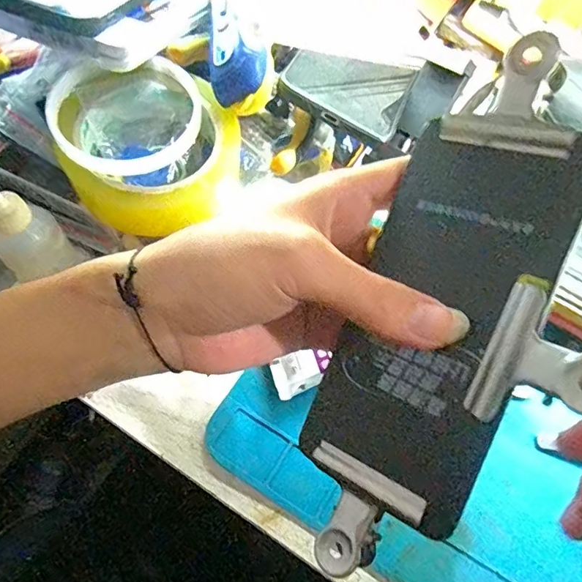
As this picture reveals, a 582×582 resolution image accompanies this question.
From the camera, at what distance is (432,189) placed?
205 millimetres

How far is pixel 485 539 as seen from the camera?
25.5 centimetres

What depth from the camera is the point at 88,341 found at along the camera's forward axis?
0.23 m

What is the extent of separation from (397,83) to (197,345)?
23.6 centimetres

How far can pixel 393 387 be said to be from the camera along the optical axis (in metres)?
0.20

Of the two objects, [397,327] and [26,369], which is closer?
[397,327]

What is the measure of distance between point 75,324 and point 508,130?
0.20 m

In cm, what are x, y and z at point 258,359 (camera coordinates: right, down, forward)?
(-1.6, 3.3, 22.8)

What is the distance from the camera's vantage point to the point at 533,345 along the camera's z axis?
0.553 ft

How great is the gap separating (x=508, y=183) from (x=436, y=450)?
0.350ft

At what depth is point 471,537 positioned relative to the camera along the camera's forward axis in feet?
0.84

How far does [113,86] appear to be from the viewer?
11.51 inches

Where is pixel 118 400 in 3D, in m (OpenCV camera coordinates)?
(-0.102, 0.065, 0.285)

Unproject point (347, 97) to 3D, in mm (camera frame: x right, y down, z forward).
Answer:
(38, -129, 327)

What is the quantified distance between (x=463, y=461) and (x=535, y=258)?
79 mm

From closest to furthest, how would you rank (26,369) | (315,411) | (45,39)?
(315,411) < (26,369) < (45,39)

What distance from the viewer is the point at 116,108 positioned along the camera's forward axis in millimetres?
304

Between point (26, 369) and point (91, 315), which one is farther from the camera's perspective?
point (26, 369)

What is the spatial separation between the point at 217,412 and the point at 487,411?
156 mm

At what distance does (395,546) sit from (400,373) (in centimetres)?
11.5

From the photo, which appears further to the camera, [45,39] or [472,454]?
[45,39]

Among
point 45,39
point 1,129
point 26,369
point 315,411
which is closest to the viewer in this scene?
point 315,411

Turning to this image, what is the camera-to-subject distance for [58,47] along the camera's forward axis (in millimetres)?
286
